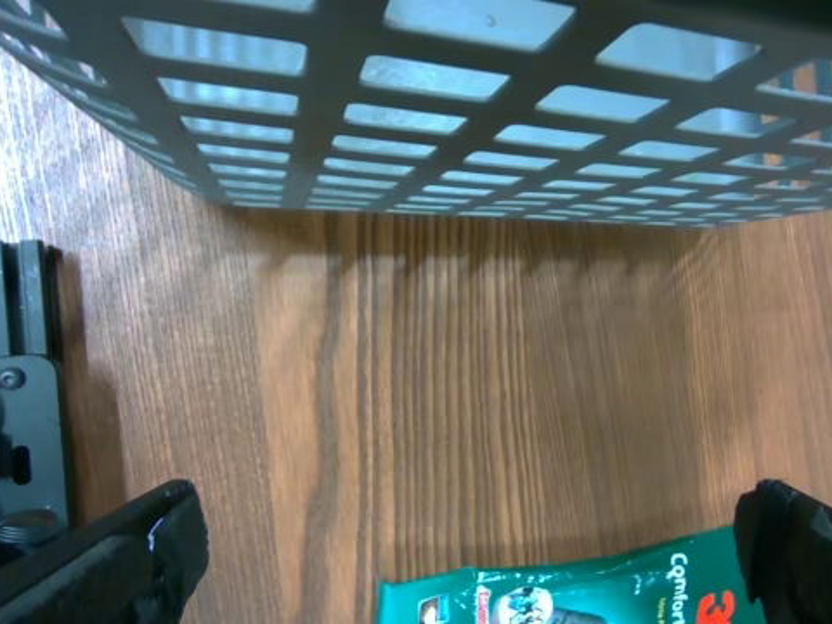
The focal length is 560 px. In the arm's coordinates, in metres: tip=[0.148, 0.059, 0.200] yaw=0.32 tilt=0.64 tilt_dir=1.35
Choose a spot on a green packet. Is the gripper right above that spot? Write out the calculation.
Green packet: at (671, 583)
Where the gripper would land: (326, 407)
Error right in the picture: about 0.207 m
Error up in the picture: about -0.110 m
Picture right, in the arm's axes = (cos(yaw), sin(yaw)) = (cos(0.32), sin(0.32)) = (0.949, 0.315)
Picture up, in the arm's axes = (-sin(yaw), cos(yaw)) = (-0.315, 0.949)
Move = error right * picture right + error up * picture up = 0.207 * (0.949, 0.315) + (-0.110) * (-0.315, 0.949) = (0.231, -0.039) m
New position = tip + move = (0.148, 0.059) + (0.231, -0.039) = (0.379, 0.020) m
Length of the move = sqrt(0.231^2 + (-0.039)^2) = 0.234 m
Lined up (within 0.02 m)? 0.234 >= 0.02, so no
